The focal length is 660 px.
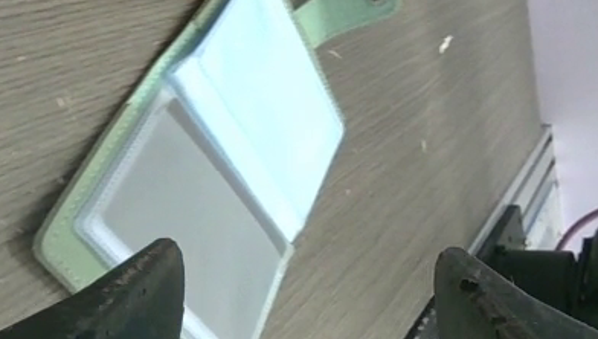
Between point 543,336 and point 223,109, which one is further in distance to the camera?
point 223,109

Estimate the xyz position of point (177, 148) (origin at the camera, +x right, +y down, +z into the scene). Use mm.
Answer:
(-40, -7, 222)

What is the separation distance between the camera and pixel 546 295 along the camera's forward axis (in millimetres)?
485

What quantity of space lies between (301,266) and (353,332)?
63 millimetres

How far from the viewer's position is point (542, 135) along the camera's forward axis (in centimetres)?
74.3

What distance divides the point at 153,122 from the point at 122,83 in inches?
0.64

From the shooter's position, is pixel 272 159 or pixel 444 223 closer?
pixel 272 159

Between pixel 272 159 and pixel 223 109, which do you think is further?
pixel 272 159

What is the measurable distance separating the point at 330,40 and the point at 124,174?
0.161 metres

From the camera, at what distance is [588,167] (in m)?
0.765

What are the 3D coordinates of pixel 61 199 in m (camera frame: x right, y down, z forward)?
(-0.068, 0.009, 0.190)

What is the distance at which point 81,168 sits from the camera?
0.640 feet

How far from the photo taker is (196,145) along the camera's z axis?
0.753 feet

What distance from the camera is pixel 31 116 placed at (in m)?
0.186

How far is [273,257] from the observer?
266mm

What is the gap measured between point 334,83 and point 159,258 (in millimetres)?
218

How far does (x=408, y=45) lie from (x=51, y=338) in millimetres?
360

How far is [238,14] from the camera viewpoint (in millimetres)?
250

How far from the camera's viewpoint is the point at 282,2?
0.280 metres

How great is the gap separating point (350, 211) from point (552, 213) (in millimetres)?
495

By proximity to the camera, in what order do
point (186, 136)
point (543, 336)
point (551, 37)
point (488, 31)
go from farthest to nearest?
1. point (551, 37)
2. point (488, 31)
3. point (186, 136)
4. point (543, 336)

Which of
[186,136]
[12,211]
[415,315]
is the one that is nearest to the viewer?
[12,211]

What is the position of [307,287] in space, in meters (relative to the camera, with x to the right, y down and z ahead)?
(0.004, 0.055, 0.304)
